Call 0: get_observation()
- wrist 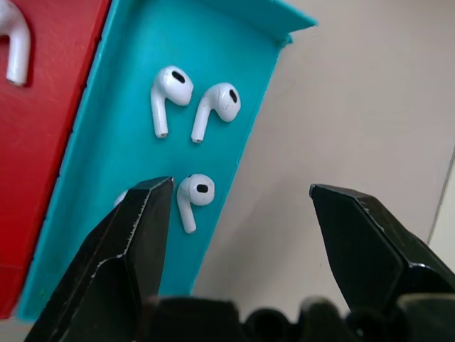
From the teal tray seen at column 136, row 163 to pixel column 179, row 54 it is 6 centimetres.
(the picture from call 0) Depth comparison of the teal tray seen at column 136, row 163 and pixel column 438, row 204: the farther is pixel column 438, row 204.
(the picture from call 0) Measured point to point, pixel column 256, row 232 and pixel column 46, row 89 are 11 centimetres apart.
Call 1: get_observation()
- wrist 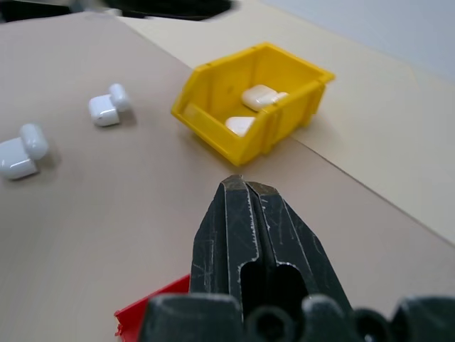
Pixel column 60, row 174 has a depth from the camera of 30 centimetres.
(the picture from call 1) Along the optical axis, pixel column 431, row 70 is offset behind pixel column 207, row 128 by 21 centimetres.
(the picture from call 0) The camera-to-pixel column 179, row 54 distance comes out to 13 centimetres.
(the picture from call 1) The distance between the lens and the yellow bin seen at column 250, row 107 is 39 centimetres.
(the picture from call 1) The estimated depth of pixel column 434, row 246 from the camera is 27 centimetres.
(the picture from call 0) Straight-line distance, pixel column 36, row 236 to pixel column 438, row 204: 23 centimetres.
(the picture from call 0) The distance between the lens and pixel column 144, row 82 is 13 centimetres.
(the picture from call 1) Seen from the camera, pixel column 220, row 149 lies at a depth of 31 centimetres.
